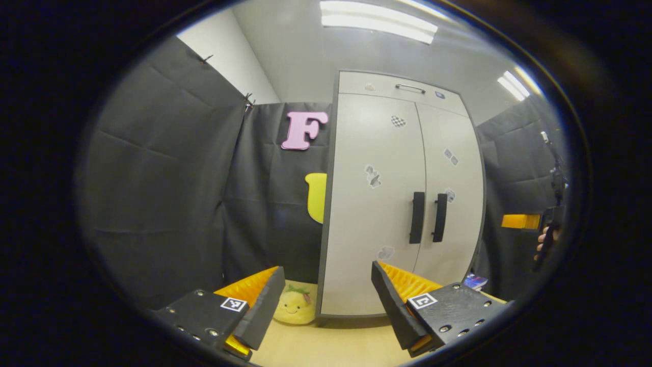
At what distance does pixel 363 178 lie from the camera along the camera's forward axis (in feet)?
1.416

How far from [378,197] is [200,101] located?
1.118 metres

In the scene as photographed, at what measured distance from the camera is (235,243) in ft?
3.174

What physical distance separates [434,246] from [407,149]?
35.6 centimetres

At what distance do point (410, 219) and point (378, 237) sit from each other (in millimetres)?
109

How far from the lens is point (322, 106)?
1.142 meters

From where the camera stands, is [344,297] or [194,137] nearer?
[344,297]

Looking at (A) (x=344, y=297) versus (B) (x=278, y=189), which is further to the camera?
(B) (x=278, y=189)

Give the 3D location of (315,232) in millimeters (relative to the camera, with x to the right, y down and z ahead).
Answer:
(-58, 332, 983)

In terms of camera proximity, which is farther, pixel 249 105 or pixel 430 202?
pixel 249 105

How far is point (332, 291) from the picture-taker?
406 millimetres

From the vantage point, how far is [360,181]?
1.416 feet

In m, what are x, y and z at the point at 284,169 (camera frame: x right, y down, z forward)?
(-0.262, -0.120, 1.043)

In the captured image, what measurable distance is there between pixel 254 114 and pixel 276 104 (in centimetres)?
20.1

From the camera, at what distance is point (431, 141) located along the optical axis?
0.425 metres

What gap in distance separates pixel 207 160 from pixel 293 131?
643 mm

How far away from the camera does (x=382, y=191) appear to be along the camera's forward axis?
0.424m

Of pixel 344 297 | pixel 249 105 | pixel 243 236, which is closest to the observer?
pixel 344 297

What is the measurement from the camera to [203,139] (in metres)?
0.753

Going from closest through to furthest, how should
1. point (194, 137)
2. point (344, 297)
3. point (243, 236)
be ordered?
point (344, 297)
point (194, 137)
point (243, 236)

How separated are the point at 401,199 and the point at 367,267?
245 mm

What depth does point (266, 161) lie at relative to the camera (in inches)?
41.48

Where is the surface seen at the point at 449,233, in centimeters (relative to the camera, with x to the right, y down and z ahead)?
(40.0, 17.4, 38.7)
